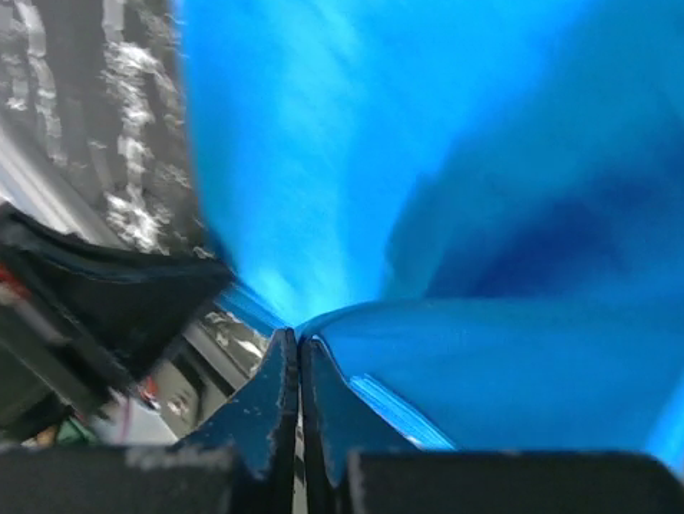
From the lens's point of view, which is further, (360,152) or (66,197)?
(66,197)

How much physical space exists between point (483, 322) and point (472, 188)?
4.6 centimetres

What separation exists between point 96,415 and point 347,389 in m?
0.199

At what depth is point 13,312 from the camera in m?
0.219

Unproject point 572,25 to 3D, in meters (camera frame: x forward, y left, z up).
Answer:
(0.151, -0.060, 0.061)

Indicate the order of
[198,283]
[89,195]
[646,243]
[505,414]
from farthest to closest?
[89,195] > [198,283] > [505,414] > [646,243]

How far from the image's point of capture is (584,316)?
0.593 ft

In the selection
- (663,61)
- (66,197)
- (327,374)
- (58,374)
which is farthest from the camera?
(66,197)

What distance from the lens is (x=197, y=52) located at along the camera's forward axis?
265 millimetres

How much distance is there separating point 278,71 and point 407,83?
0.213 ft

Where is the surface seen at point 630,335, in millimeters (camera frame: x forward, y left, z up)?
(174, -87, -24)

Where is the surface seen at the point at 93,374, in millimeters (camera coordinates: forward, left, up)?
(258, 118, -56)

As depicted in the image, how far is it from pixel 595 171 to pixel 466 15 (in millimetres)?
60

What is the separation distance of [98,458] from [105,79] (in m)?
0.355

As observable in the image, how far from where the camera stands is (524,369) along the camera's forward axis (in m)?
0.203

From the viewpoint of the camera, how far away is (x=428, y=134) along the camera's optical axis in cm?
19.5

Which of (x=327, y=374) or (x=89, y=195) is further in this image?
(x=89, y=195)

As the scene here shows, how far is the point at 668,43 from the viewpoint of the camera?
0.454 feet

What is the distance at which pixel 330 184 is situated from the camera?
23.7 centimetres

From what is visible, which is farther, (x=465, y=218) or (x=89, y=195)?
(x=89, y=195)

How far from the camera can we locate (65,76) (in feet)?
1.238

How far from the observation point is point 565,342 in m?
0.188

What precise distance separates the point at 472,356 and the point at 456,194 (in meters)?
0.062
